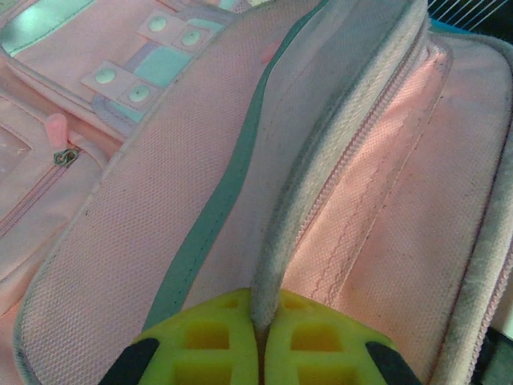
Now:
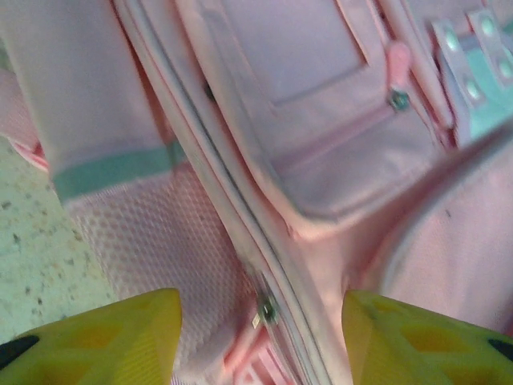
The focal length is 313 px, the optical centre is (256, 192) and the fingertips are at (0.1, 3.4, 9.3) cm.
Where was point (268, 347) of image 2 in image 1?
out of view
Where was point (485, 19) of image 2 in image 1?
[152, 21]
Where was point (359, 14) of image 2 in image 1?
[15, 118]
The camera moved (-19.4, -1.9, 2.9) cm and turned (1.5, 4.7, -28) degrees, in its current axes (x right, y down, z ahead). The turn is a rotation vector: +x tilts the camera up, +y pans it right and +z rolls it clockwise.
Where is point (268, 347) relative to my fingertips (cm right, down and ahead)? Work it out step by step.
Same point in image 1: out of view, so can't triangulate
Depth by eye ~ 14.2 cm
Right of the camera = (x - centre x) * depth / focal length = (268 - 256) * 14.2 / 313 = 0.5 cm
Down from the camera = (y - centre y) * depth / focal length = (347 - 192) * 14.2 / 313 = 7.0 cm
Offset = (right, down, depth) - fingertips = (0.5, 7.0, 14.2) - (0.1, 3.4, 9.3) = (0.4, 3.6, 4.9) cm
Between the fingers? no
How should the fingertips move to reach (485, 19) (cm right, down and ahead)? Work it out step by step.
Same point in image 1: (152, 21)
Lens distortion: small
Corrected for the turn = (152, 21) rotated by (-1.5, -4.7, 28) degrees = (218, -7)
Disparity in x = 218 - 485 = -267 px
Pixels from centre = 218 - 256 = -38 px
Depth = (focal length * move right - pixels from centre * move ahead) / disparity = (313 * (-19.4) - (-38) * 2.9) / (-267) = (-6072.2 - (-110.2)) / (-267) = -5962 / (-267) = 22.3 cm
Right of the camera ~ 16.5 cm
Down from the camera ~ -12.4 cm
Offset = (right, down, depth) - fingertips = (16.5, -12.4, 22.3) - (0.1, 3.4, 9.3) = (16.4, -15.8, 13.0) cm
Between the fingers? no
